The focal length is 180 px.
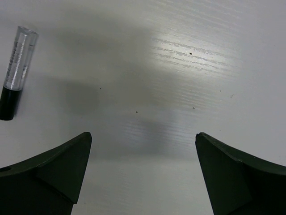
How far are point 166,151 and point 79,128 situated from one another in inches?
3.90

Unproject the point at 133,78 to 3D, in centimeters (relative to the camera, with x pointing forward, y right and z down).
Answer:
(17.3, -1.3, -3.1)

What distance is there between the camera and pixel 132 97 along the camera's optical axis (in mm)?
179

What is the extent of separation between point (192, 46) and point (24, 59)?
16.0cm

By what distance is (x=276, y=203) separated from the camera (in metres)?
0.061

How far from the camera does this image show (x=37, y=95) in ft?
0.578

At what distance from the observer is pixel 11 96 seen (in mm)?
169

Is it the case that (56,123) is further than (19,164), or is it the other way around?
(56,123)

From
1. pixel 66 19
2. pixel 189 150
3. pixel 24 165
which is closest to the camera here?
pixel 24 165

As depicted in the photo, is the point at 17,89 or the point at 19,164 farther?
the point at 17,89

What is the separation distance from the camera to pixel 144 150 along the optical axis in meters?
0.199

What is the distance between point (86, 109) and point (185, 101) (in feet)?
0.338

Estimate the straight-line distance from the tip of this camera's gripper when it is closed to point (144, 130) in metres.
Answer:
0.043

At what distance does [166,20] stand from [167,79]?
0.053m

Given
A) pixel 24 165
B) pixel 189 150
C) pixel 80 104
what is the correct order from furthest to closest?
pixel 189 150 > pixel 80 104 > pixel 24 165

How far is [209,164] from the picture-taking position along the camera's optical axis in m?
0.119

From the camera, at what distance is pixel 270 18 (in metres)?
0.159

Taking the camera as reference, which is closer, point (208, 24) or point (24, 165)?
point (24, 165)

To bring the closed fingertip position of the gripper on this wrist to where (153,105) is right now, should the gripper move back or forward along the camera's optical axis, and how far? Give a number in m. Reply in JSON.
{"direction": "forward", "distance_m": 0.034}

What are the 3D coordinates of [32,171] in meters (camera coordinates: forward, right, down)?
(0.072, -0.047, 0.025)

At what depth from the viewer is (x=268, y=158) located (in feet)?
0.681

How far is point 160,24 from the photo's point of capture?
0.519 ft

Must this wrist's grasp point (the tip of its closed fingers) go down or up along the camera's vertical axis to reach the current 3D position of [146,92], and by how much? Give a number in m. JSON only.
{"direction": "up", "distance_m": 0.039}

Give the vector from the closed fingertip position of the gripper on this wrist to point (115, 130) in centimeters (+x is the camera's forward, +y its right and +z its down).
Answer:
(4.2, -3.1, 0.0)

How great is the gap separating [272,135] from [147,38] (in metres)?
0.175

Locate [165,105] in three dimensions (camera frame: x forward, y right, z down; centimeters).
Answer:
(18.3, 2.0, -0.5)

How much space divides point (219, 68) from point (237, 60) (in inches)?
0.72
